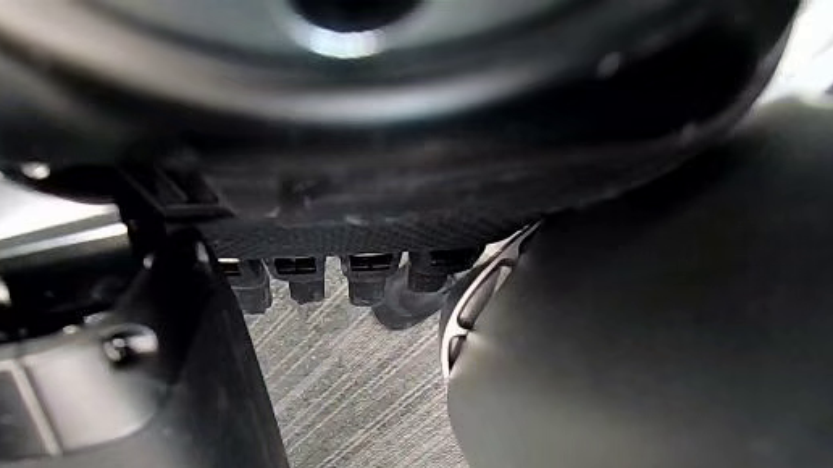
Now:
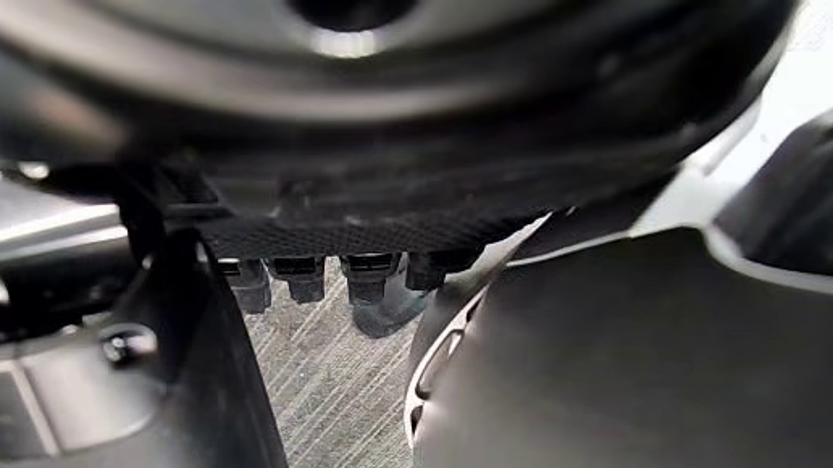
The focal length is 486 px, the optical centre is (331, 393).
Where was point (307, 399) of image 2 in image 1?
[315, 382]
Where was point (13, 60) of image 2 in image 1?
on the gripper
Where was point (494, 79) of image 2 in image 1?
on the gripper
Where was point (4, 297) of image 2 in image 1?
on the gripper
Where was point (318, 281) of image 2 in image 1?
on the gripper
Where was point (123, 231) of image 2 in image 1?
on the gripper
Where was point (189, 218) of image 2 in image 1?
on the gripper
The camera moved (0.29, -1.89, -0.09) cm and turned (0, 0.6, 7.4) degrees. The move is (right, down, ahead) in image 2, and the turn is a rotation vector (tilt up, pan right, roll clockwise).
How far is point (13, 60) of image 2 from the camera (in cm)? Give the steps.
Match in image 1: it moves with the camera, so can't triangulate
Estimated depth ≈ 3.9 cm
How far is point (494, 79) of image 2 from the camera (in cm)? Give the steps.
Match in image 1: it moves with the camera, so can't triangulate
Estimated depth ≈ 4.3 cm
